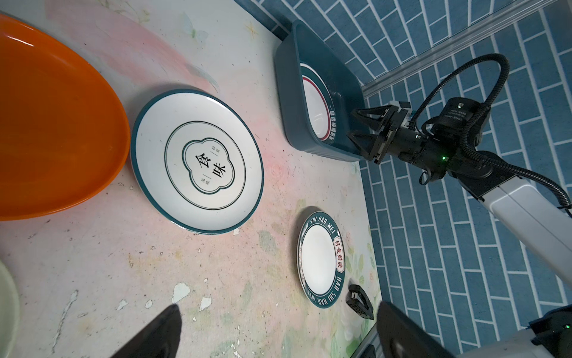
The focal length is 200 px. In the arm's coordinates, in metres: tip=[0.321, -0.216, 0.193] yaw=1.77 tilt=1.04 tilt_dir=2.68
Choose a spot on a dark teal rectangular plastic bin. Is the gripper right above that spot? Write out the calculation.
Dark teal rectangular plastic bin: at (284, 99)
Where the gripper would land: (151, 283)
Gap right in the image ≈ 0.179 m
Gap up in the image ≈ 0.308 m
Image right, in the arm's axes = (cos(yaw), sin(yaw)) = (cos(1.77), sin(1.77)) = (-0.198, 0.980)
Image up, in the arm's axes = (-sin(yaw), cos(yaw)) = (-0.980, -0.198)
Move = gap right × image right + gap up × image up = 0.179 × (-0.198, 0.980) + 0.308 × (-0.980, -0.198) = (-0.337, 0.114) m
New position = tip + move = (0.321, -0.216) + (-0.337, 0.114) = (-0.016, -0.102) m
Length of the move = √((-0.337)² + 0.114²) = 0.356 m
Lined up (within 0.02 m)? 0.356 ≥ 0.02, so no
